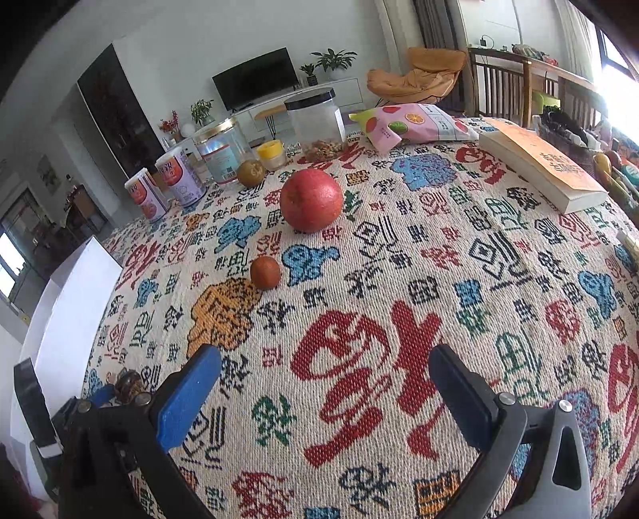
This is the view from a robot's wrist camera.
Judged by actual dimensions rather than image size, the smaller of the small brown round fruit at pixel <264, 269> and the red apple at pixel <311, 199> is the small brown round fruit.
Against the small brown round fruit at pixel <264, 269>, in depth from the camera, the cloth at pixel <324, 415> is closer.
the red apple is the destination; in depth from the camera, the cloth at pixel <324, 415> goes farther
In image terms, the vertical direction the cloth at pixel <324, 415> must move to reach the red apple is up.
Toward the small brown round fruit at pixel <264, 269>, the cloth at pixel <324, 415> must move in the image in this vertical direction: up.
